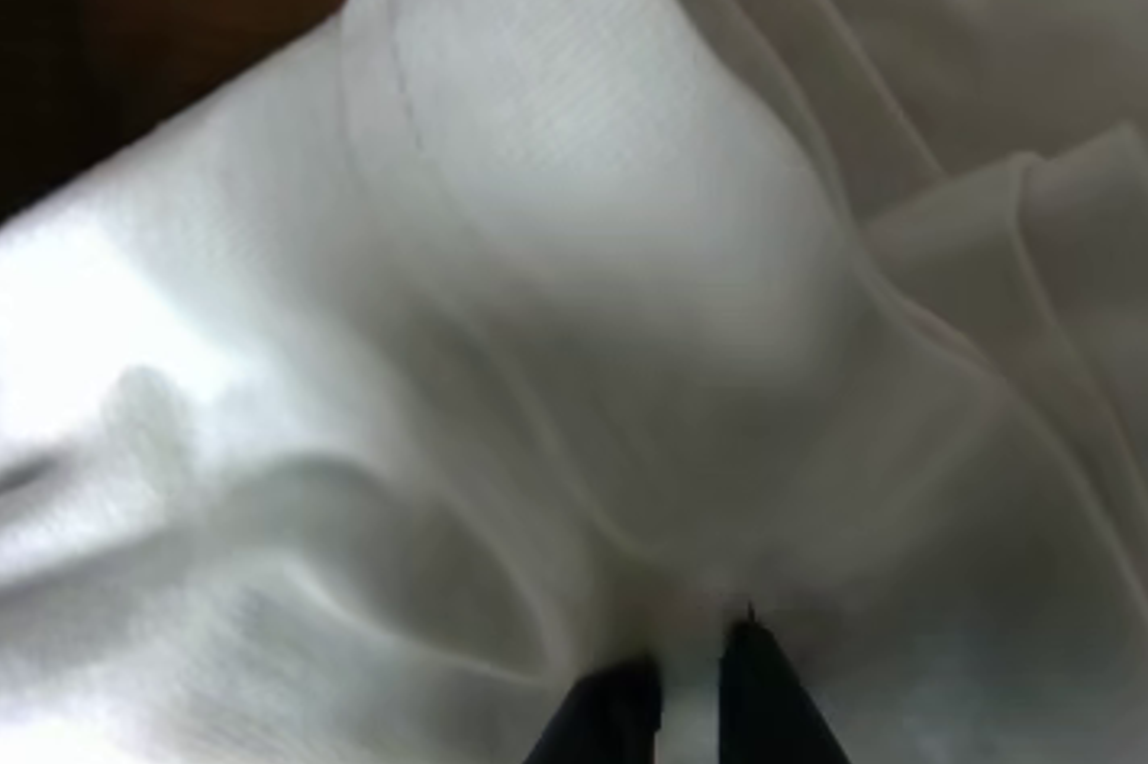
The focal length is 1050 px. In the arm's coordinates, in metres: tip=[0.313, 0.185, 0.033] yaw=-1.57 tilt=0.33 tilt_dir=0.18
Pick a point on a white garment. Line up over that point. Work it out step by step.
White garment: at (820, 246)
Going straight down, the gripper lands at: (684, 717)
Error right in the picture ≈ 0.012 m
Error up in the picture ≈ 0.042 m
Picture right, in the arm's axes = (cos(yaw), sin(yaw)) = (cos(-1.57), sin(-1.57)) = (0.001, -1.000)
Picture up, in the arm's axes = (-sin(yaw), cos(yaw)) = (1.000, 0.001)
Move = error right × picture right + error up × picture up = 0.012 × (0.001, -1.000) + 0.042 × (1.000, 0.001) = (0.042, -0.012) m
New position = tip + move = (0.313, 0.185) + (0.042, -0.012) = (0.355, 0.173) m
Distance to move = √(0.042² + (-0.012)²) = 0.044 m
Already lined up (within 0.02 m)? 0.044 ≥ 0.02, so no
